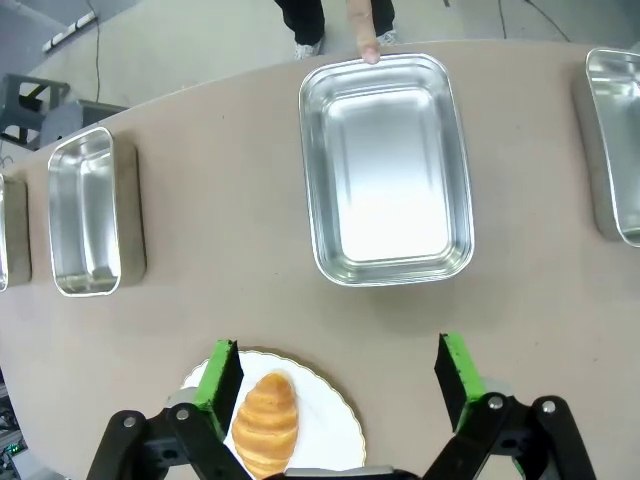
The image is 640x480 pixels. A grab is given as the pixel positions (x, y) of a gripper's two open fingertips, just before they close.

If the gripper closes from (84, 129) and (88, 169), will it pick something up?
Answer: Yes

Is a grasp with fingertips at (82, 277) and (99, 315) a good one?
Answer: No

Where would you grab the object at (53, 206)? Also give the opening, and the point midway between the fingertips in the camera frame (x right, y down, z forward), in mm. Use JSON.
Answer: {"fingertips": [[100, 268], [118, 308]], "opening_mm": 53, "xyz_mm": [-251, 48, 377]}

